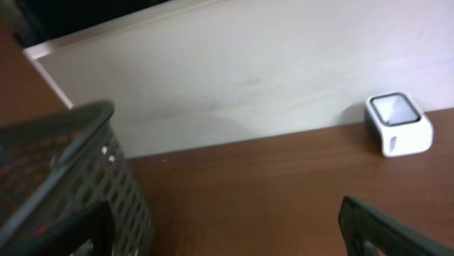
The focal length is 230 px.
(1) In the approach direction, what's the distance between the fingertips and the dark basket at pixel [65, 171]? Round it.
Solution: About 14 centimeters, forward only.
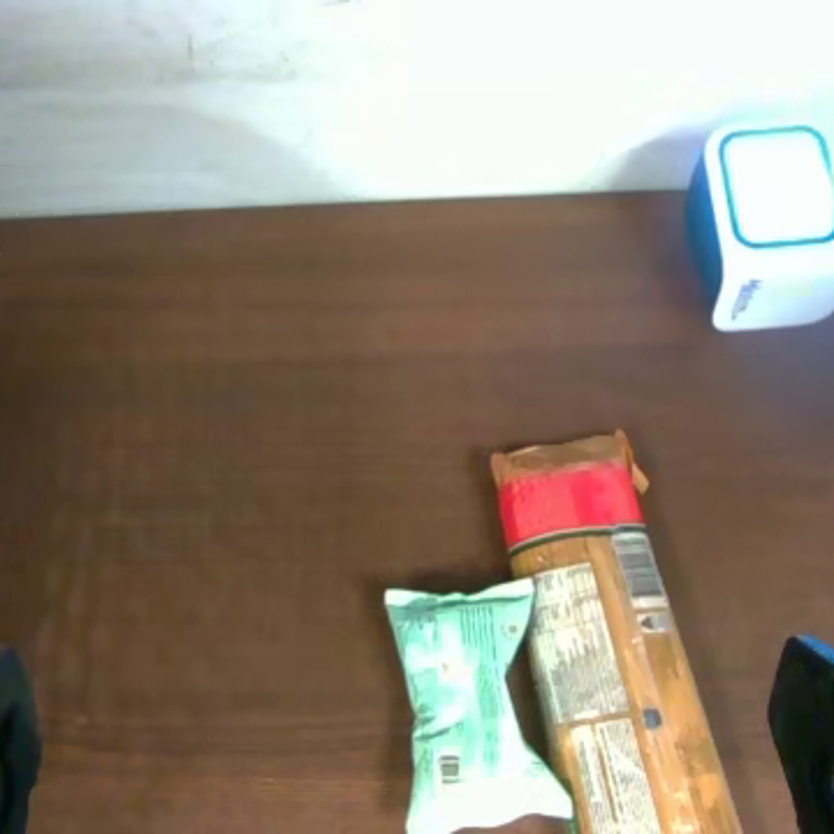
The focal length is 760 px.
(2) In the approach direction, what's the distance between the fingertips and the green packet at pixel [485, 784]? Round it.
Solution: About 19 centimeters, forward only.
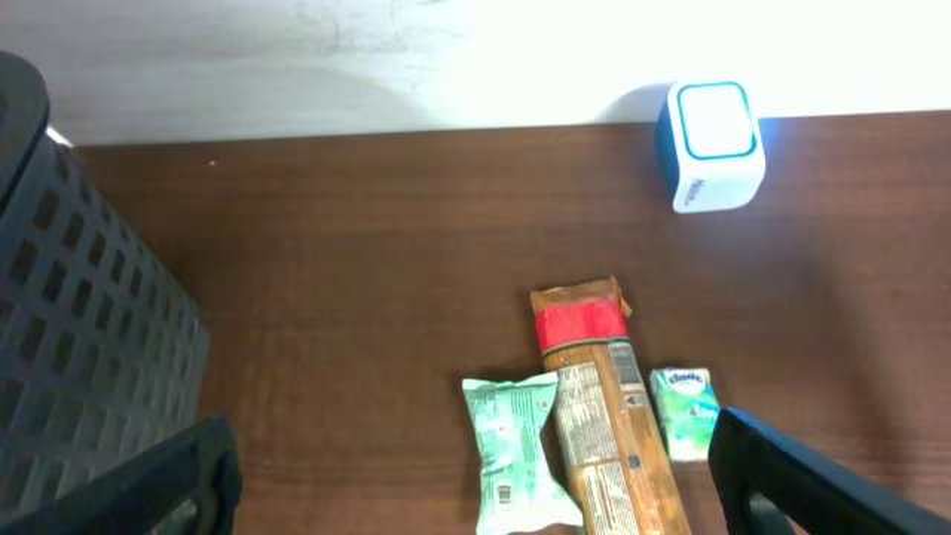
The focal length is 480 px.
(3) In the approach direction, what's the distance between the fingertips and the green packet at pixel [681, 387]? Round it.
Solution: About 26 centimeters, forward only.
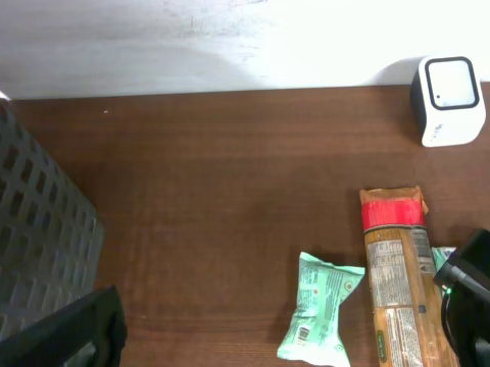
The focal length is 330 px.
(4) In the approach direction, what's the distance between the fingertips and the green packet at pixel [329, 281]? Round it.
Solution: About 24 centimeters, forward only.
